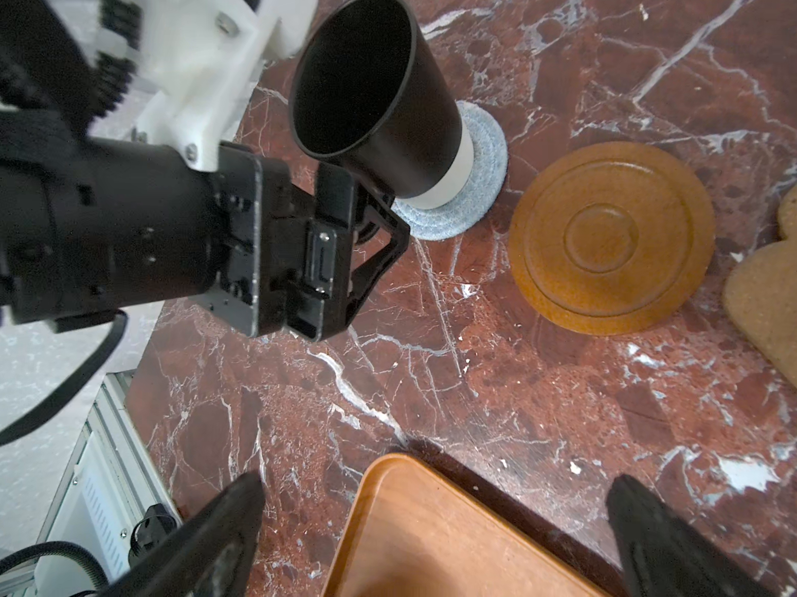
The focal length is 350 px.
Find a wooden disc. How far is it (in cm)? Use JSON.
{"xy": [612, 236], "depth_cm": 20.7}
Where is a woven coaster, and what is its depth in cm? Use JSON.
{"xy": [478, 194], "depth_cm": 25.4}
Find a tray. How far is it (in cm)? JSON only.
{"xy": [431, 546], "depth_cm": 23.4}
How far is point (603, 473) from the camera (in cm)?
19.7
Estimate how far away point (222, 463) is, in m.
0.351
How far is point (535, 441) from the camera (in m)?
0.216
